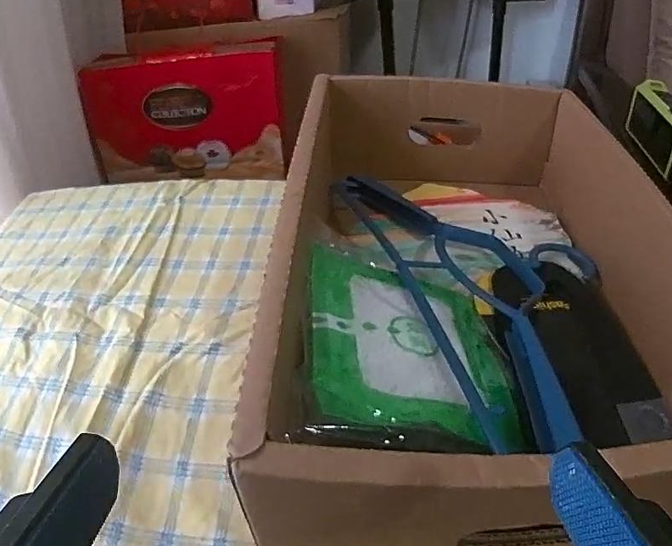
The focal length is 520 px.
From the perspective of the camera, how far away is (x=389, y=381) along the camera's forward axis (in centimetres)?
26.1

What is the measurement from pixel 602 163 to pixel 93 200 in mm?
496

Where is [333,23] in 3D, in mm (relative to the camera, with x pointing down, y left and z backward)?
(-398, 3, -772)

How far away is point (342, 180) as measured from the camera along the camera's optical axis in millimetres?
496

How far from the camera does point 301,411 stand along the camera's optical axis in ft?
0.743

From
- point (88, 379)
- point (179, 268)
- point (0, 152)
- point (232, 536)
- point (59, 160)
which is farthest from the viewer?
point (59, 160)

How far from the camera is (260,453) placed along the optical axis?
0.544 ft

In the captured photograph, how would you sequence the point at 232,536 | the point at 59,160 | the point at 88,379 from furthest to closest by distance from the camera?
the point at 59,160 > the point at 88,379 > the point at 232,536

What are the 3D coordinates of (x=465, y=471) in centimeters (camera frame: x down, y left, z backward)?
(6.5, -4.2, -15.9)

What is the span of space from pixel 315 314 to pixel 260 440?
12.3 cm

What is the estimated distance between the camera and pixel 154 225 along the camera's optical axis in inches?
18.77

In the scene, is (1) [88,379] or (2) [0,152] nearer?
(1) [88,379]

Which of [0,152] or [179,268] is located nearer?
[179,268]

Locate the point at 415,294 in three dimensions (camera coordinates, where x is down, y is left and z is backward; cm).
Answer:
(1.3, -4.8, -31.9)

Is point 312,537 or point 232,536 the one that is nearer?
point 312,537

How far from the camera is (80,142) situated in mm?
689

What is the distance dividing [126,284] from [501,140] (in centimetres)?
37.0

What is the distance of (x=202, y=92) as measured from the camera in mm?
759

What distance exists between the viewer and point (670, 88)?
782 millimetres

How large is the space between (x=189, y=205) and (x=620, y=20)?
96.4 cm

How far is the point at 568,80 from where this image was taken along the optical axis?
1.078 meters

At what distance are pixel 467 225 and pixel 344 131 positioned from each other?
147mm

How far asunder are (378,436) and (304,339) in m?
0.065
